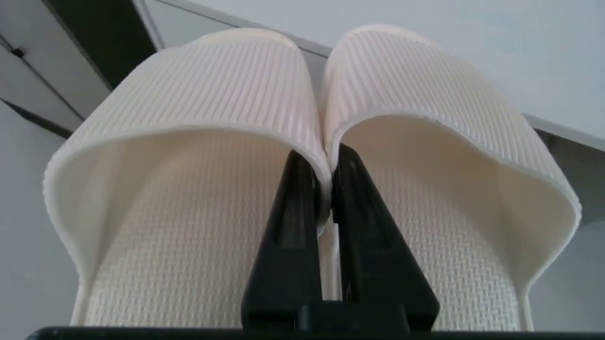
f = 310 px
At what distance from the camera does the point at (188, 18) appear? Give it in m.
0.353 meters, roughly.
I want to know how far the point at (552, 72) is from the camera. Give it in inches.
Roughly 11.7 inches.
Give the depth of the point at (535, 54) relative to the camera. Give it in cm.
It's 30.6 centimeters away.
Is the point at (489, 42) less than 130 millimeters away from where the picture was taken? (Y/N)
N
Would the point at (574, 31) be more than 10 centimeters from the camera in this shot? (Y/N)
Y
